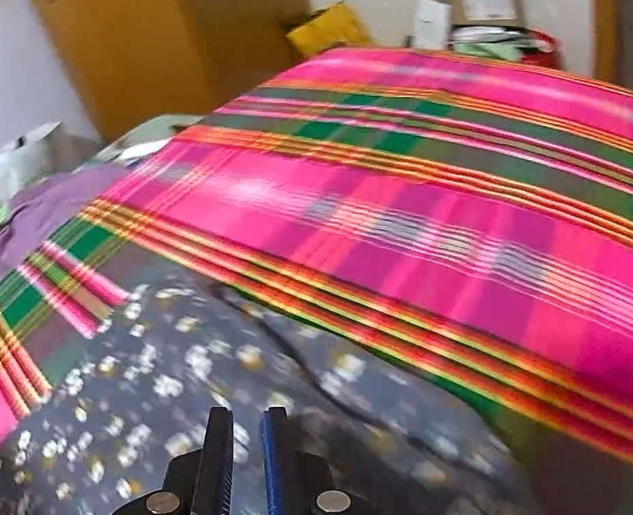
Pixel [560, 479] and pixel [586, 114]: which is further from the camera?
A: pixel [586, 114] B: pixel [560, 479]
Answer: A
Estimate depth: pixel [562, 32].
A: 0.496 metres B: 0.940 metres
Answer: B
How much farther from the viewer is pixel [31, 127] than pixel [542, 125]?
A: 6.642 metres B: 1.927 metres C: 3.577 metres D: 1.038 metres
Answer: D
What's the range from the camera to pixel [136, 274]?
A: 0.482 metres B: 0.877 metres C: 0.265 metres
Answer: C
Please tell me the depth of pixel [332, 410] as seen from the camera.
A: 0.543 metres B: 0.276 metres C: 1.068 metres D: 0.140 metres
Answer: D
Quick check: how far is pixel [332, 410] from pixel [560, 479]?
A: 0.012 metres B: 0.024 metres C: 0.097 metres D: 0.048 metres
Answer: C
